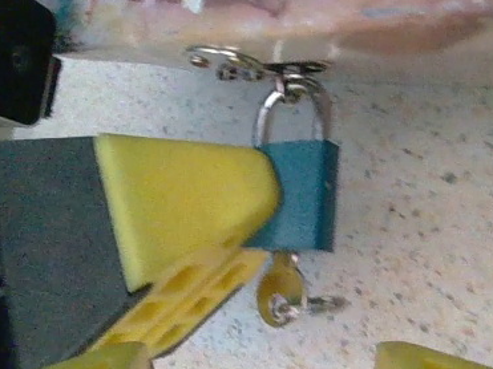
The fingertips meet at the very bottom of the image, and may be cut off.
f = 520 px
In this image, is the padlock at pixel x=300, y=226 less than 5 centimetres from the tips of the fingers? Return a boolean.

True

